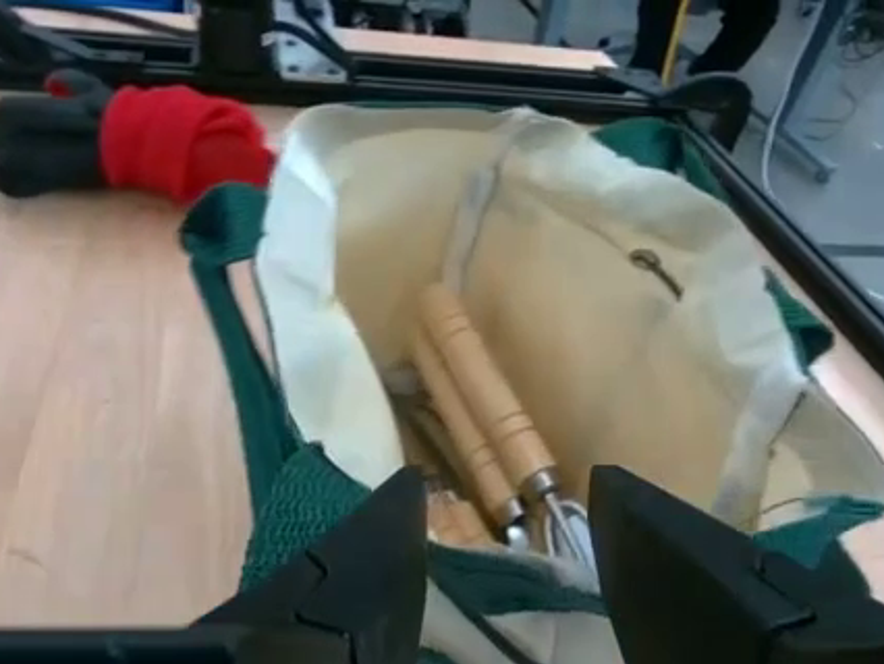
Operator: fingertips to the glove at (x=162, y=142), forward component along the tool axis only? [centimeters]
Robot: Approx. 29.6cm
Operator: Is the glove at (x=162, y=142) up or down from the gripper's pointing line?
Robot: Up
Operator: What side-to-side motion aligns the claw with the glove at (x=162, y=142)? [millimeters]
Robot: Left 167mm
